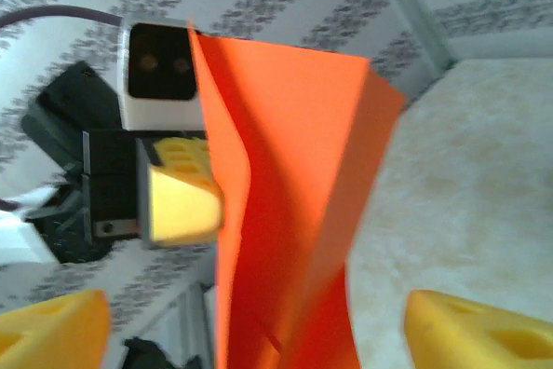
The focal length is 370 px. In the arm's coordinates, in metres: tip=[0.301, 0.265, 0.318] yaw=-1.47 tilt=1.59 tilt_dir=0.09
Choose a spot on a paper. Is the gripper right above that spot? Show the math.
Paper: pixel (292, 176)
Going straight down, the gripper lands: below the image
Gap right in the image ≈ 0.022 m
Gap up in the image ≈ 0.032 m
Image right, in the arm's axes = (cos(yaw), sin(yaw)) = (cos(-1.47), sin(-1.47)) = (0.101, -0.995)
Image up, in the arm's axes = (-sin(yaw), cos(yaw)) = (0.995, 0.101)
Move = gap right × image right + gap up × image up = 0.022 × (0.101, -0.995) + 0.032 × (0.995, 0.101) = (0.034, -0.019) m
Goal = tip + move = (0.301, 0.265) + (0.034, -0.019) = (0.335, 0.246) m
Distance to move = √(0.034² + (-0.019)²) = 0.039 m
Lined up (within 0.02 m)? 0.039 ≥ 0.02, so no
